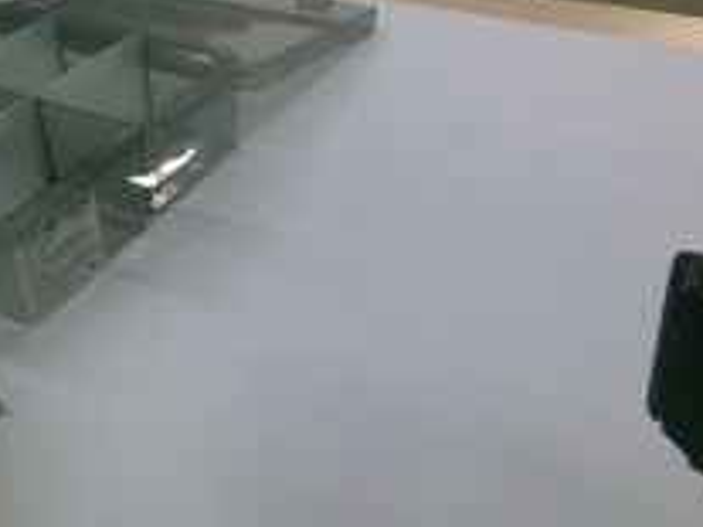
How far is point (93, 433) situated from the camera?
0.618 ft

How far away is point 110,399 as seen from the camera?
0.647 ft

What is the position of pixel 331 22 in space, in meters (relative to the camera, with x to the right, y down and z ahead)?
(-0.012, -0.129, 0.392)

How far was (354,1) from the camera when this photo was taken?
0.401 m

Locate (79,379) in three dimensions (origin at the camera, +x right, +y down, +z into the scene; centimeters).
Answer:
(-7.7, 3.3, 20.2)

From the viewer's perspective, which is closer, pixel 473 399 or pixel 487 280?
pixel 473 399

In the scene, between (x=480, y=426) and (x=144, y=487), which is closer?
(x=144, y=487)

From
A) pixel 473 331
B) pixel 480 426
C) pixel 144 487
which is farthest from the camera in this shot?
pixel 473 331

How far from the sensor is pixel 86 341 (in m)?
0.213

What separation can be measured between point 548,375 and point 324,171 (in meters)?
0.120

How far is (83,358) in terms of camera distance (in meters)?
0.208

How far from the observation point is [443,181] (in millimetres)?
288

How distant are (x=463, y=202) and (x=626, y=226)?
5.5 cm

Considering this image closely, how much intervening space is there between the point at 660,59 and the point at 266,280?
0.247 m

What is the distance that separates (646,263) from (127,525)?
0.181m

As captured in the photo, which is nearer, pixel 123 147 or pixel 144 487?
pixel 144 487

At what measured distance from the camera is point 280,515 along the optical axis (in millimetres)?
176

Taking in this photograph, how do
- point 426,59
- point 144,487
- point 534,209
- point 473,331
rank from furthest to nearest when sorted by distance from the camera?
point 426,59 → point 534,209 → point 473,331 → point 144,487

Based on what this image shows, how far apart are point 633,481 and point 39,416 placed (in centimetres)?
15.1

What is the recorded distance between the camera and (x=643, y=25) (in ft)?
1.542

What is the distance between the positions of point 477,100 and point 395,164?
68 mm

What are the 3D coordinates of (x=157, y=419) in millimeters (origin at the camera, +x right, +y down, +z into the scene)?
(-52, 42, 194)

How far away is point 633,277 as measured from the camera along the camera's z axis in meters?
0.250
